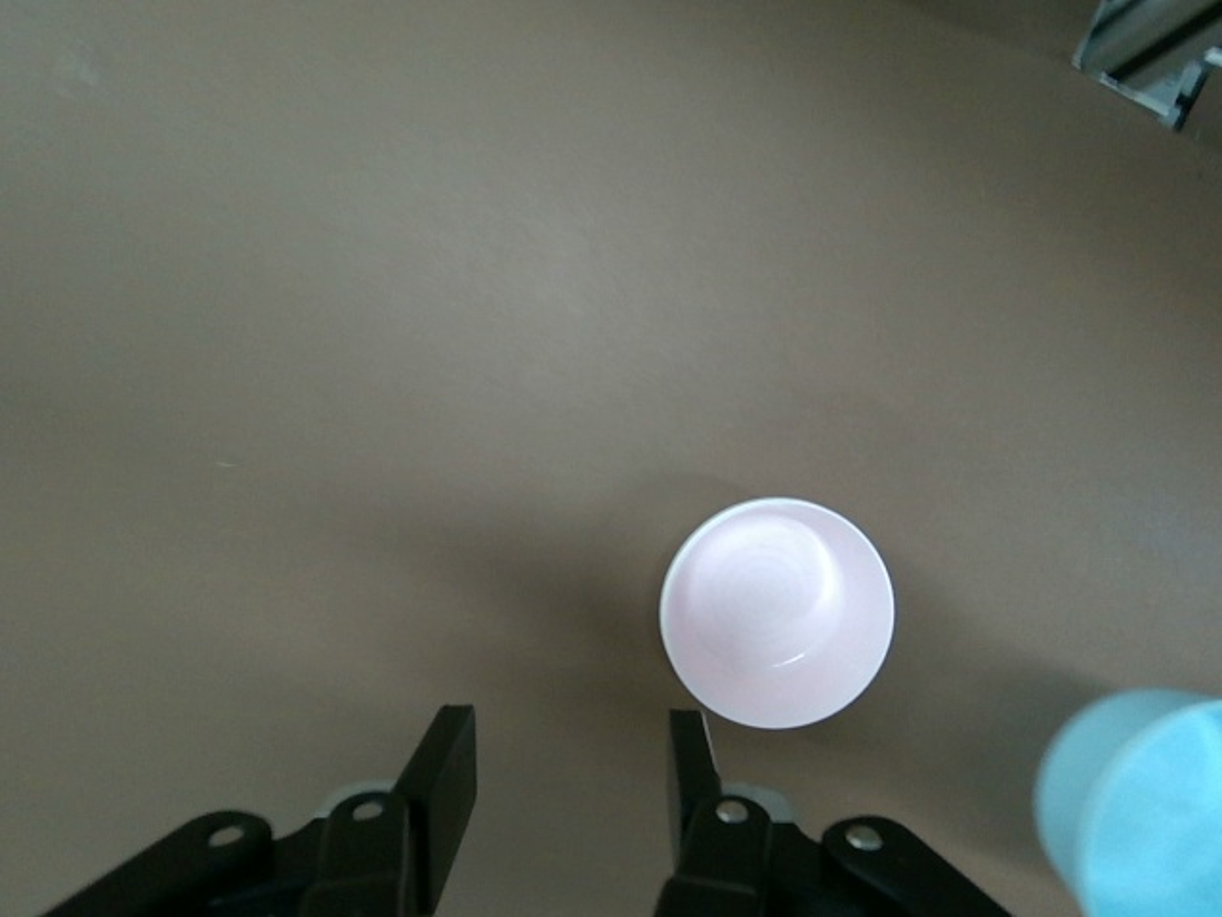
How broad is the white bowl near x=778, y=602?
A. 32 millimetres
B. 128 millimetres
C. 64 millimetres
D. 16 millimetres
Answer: B
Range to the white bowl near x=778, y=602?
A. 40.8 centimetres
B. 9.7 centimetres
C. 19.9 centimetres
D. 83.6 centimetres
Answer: A
